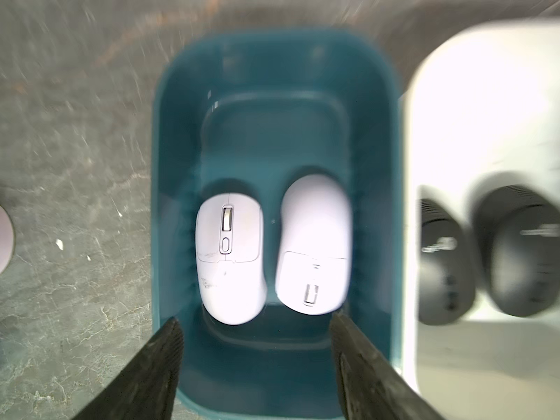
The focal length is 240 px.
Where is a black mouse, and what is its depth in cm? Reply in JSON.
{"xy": [447, 273], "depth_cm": 17.9}
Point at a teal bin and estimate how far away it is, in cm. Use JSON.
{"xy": [274, 107], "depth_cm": 21.6}
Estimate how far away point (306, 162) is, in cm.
21.5
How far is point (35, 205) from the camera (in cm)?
24.4
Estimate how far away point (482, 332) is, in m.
0.203
